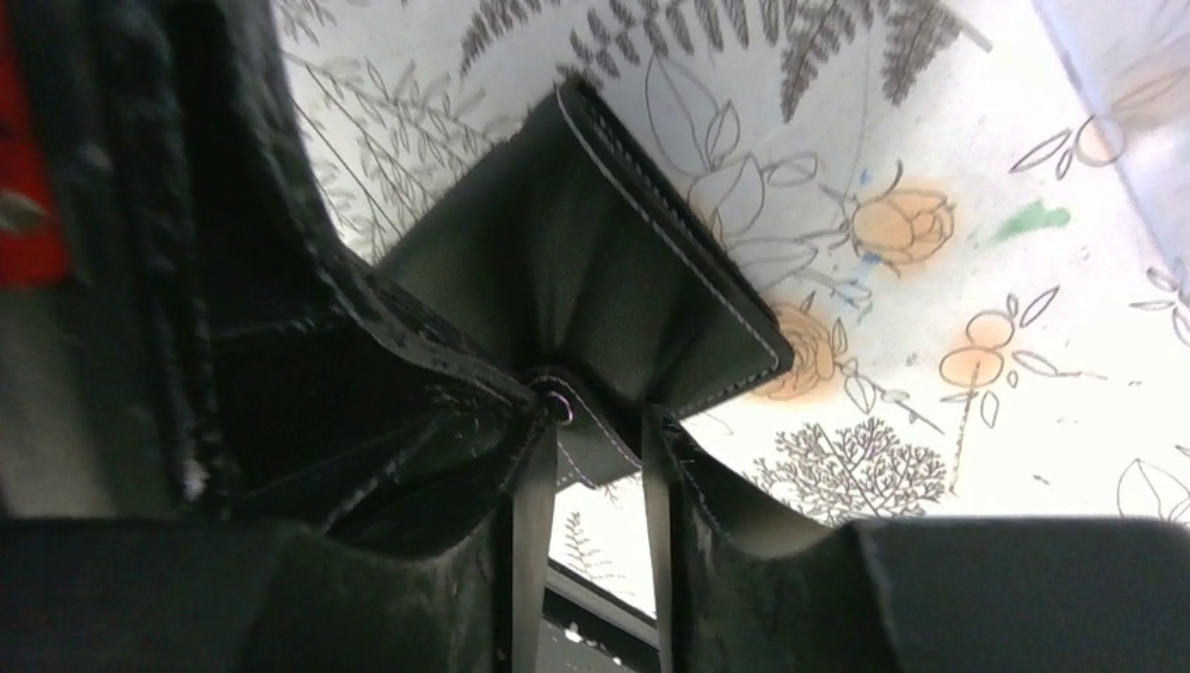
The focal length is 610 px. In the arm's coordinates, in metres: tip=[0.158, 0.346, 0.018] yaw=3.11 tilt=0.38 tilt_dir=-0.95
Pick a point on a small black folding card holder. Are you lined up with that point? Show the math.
Small black folding card holder: at (563, 260)
Spot straight below the gripper: (597, 418)
Offset right in the picture ≈ -0.007 m
Offset up in the picture ≈ 0.041 m
Picture right, in the arm's axes = (cos(yaw), sin(yaw)) = (cos(3.11), sin(3.11)) = (-1.000, 0.032)
Picture up, in the arm's axes = (-sin(yaw), cos(yaw)) = (-0.032, -1.000)
Move = offset right × picture right + offset up × picture up = -0.007 × (-1.000, 0.032) + 0.041 × (-0.032, -1.000) = (0.006, -0.041) m
New position = tip + move = (0.158, 0.346) + (0.006, -0.041) = (0.164, 0.305) m
Length of the move = √(0.006² + (-0.041)²) = 0.041 m
Lined up (within 0.02 m)? 0.041 ≥ 0.02, so no
